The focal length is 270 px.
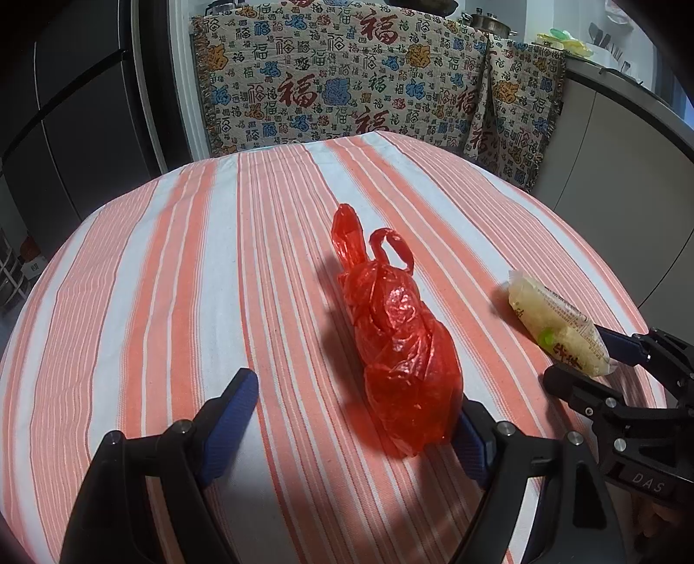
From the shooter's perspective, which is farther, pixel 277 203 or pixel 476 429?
pixel 277 203

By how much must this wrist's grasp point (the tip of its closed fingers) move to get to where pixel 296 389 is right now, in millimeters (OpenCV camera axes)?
(-21, 7, -14)

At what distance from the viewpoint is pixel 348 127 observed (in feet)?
2.496

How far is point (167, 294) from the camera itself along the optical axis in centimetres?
14.9

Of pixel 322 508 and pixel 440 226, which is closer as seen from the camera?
pixel 322 508

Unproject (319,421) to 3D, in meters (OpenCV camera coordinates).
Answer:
(-0.010, 0.054, 0.108)

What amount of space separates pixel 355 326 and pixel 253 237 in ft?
0.385

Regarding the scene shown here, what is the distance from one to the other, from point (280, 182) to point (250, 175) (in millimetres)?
42

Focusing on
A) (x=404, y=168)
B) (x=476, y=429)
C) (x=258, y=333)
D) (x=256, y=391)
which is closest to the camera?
(x=476, y=429)

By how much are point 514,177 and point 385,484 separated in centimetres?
101.8

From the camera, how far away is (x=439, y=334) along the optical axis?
0.095m

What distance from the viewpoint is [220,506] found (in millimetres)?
79

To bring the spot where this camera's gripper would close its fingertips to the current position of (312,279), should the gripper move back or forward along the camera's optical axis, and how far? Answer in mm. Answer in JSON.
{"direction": "forward", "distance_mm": 28}

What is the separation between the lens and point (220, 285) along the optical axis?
155 millimetres

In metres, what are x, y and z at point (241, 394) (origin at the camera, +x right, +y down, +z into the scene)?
(-0.041, 0.038, 0.097)

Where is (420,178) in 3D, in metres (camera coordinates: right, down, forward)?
(0.079, -0.124, 0.246)

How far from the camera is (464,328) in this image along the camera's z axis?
0.139 m

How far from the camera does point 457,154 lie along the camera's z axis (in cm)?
91.3

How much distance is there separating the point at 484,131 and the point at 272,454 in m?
1.122

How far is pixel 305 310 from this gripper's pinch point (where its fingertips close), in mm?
38

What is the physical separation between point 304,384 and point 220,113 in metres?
0.874

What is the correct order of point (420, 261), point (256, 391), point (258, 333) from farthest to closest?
point (420, 261) → point (258, 333) → point (256, 391)

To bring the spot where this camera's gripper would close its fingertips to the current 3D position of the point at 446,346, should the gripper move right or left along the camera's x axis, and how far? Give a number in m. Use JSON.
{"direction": "right", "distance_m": 0.038}

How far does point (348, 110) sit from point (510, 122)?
562mm

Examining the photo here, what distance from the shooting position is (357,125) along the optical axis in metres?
0.757

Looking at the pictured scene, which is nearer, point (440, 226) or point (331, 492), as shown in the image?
point (331, 492)

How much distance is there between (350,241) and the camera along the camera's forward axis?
13.6 centimetres
